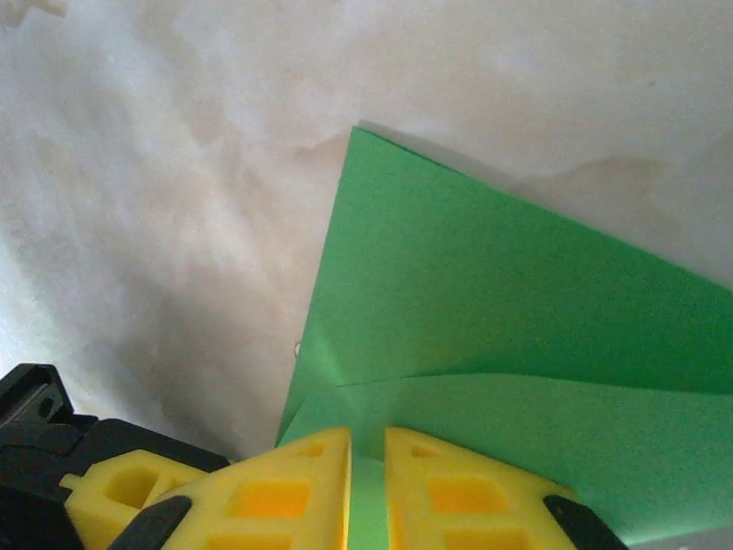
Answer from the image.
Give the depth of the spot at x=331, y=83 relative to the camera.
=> Approximately 7.5 cm
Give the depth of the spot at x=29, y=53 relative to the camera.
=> Approximately 12.6 cm
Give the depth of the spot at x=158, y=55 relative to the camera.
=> Approximately 9.7 cm
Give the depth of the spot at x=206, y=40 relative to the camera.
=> Approximately 8.8 cm
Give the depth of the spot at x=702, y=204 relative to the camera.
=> Approximately 5.3 cm
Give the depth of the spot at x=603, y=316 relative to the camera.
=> Approximately 6.2 cm
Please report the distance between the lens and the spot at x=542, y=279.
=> Approximately 6.5 cm
